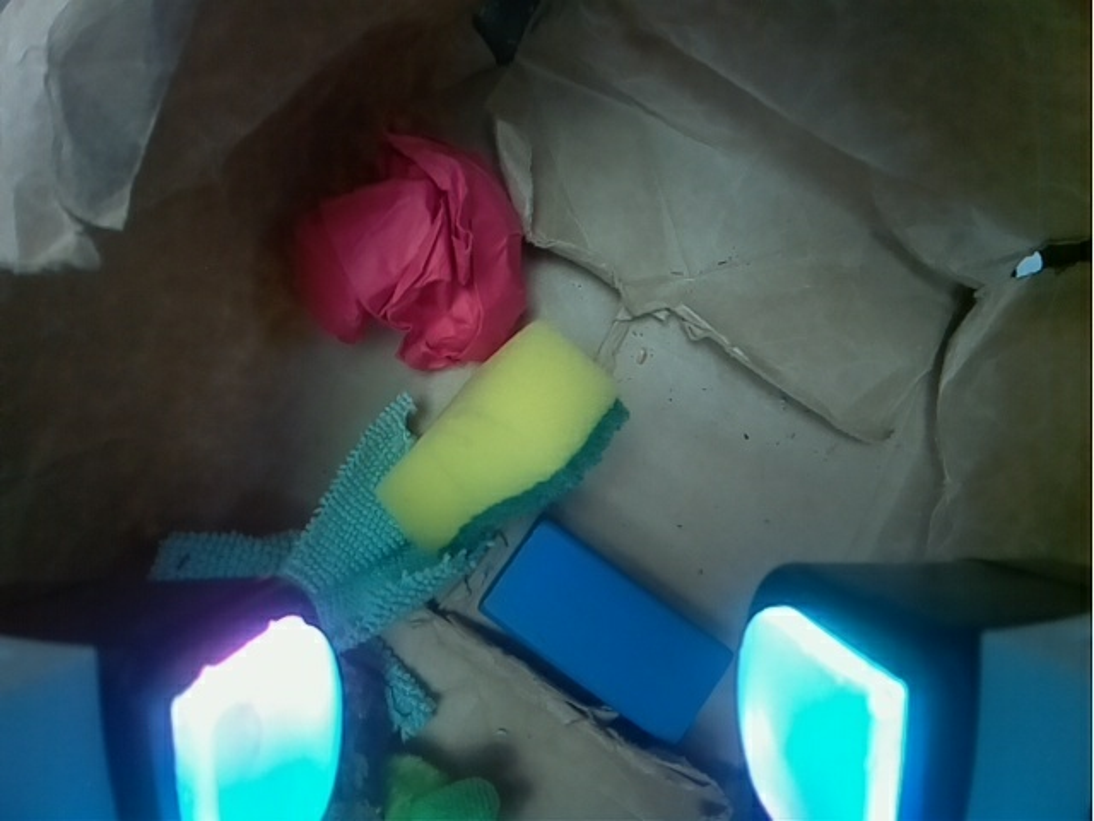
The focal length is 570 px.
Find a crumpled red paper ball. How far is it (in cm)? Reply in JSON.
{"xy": [417, 252], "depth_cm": 11.4}
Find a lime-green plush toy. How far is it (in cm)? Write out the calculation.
Pixel: (435, 791)
Opposite edges: (387, 787), (494, 787)
Span in pixels = 494 - 387 = 107 px
Real span ≈ 2.6 cm
Distance = focal length * real span / span in pixels = 570 * 2.6 / 107 = 13.9 cm
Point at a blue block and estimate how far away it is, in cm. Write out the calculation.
Pixel: (600, 625)
Opposite edges: (508, 561), (703, 702)
Span in pixels = sqrt((703 - 508)^2 + (702 - 561)^2) = 241 px
Real span ≈ 6.1 cm
Distance = focal length * real span / span in pixels = 570 * 6.1 / 241 = 14.4 cm
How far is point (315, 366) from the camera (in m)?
0.15
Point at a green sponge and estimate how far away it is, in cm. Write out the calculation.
Pixel: (503, 435)
Opposite edges: (451, 404), (553, 498)
Span in pixels = sqrt((553 - 451)^2 + (498 - 404)^2) = 139 px
Real span ≈ 2.8 cm
Distance = focal length * real span / span in pixels = 570 * 2.8 / 139 = 11.5 cm
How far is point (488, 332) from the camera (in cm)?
13.6
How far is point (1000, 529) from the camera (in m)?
0.13
